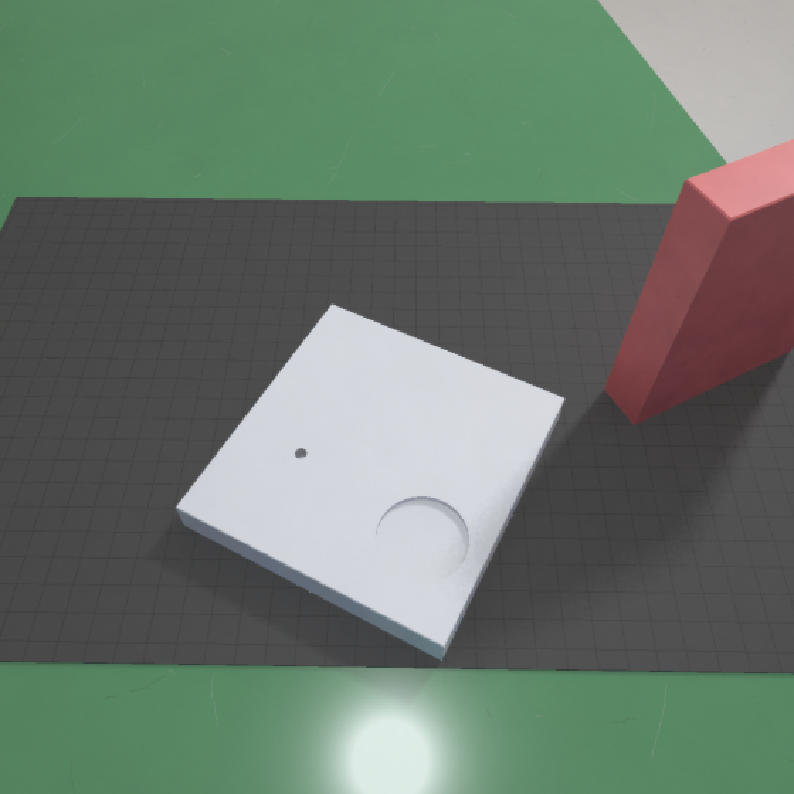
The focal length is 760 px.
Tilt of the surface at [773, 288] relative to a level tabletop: 90 deg
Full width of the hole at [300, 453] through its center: 7 mm
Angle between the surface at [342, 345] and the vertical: 90 deg
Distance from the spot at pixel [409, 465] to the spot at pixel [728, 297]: 180 mm
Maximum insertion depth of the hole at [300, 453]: 8 mm
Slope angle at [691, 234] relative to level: 90 deg
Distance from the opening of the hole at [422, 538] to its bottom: 4 mm
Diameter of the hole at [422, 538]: 47 mm
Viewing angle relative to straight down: 35 deg
